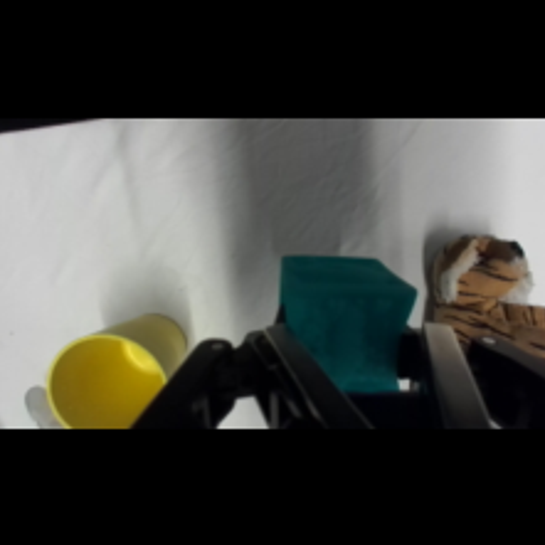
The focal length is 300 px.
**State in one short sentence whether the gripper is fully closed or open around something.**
The gripper is open around a teal cube.

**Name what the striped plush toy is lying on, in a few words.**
On a white cloth-like surface.

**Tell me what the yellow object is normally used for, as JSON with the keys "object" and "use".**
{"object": "yellow cup", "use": "holding drinks"}

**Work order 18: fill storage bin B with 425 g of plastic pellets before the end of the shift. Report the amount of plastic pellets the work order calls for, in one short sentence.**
The work order calls for 425 g of plastic pellets.

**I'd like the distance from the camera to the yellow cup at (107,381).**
23.8 centimetres

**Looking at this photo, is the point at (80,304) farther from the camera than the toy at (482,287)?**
Yep

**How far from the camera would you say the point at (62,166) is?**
24.8 centimetres

